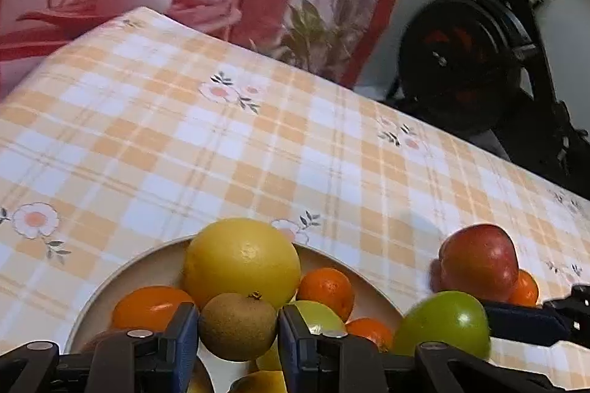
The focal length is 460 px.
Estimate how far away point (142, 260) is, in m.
0.23
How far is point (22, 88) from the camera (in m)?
0.36
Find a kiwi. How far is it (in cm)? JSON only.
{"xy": [237, 326], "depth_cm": 14.3}
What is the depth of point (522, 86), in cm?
117.0
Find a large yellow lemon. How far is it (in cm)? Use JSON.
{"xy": [237, 254], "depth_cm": 21.8}
